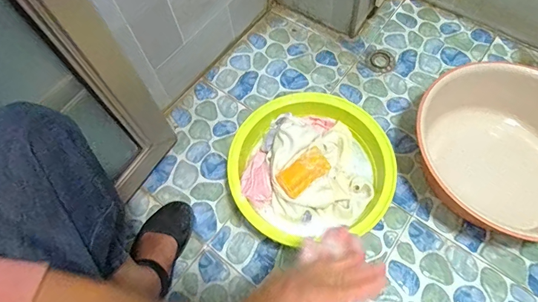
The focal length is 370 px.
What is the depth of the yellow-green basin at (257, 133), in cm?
72.8
